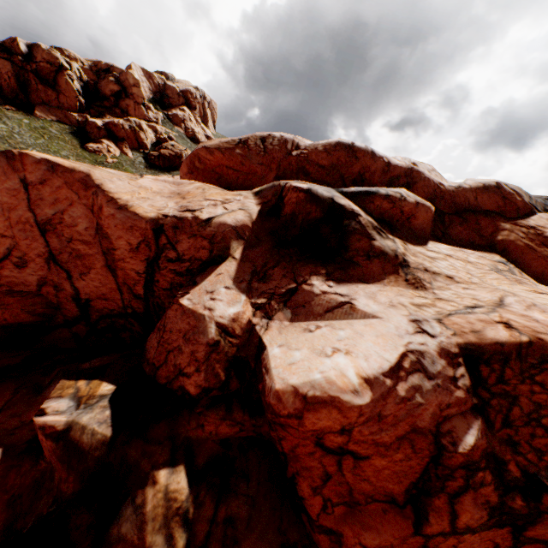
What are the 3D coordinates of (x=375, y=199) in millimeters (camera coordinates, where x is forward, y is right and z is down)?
(18031, 6677, -4930)

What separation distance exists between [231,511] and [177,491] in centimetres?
194

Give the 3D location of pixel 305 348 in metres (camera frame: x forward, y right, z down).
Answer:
(10.68, 1.22, 2.89)

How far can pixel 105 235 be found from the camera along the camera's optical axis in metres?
15.4

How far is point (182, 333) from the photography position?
11695mm

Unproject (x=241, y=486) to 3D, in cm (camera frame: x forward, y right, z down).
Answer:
(986, -116, 766)

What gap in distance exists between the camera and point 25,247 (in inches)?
628

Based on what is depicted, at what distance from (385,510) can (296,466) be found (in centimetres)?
304

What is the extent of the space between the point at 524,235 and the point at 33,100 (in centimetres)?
7284

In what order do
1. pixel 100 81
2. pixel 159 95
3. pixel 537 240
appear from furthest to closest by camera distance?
pixel 159 95
pixel 100 81
pixel 537 240

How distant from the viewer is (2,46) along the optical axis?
47656 mm

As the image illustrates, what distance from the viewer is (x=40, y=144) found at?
43.5 meters

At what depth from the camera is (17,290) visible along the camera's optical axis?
16141mm

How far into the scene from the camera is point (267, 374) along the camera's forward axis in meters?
10.0

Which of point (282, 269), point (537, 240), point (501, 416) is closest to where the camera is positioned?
point (501, 416)

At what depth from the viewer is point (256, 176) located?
23281mm

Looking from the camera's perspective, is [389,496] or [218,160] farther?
[218,160]

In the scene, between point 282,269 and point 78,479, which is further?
point 282,269

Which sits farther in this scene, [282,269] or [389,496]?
[282,269]

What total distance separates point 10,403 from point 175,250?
383 inches

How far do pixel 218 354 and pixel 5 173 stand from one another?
16.6m

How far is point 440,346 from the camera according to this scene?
1000 centimetres

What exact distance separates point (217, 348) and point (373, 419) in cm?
622
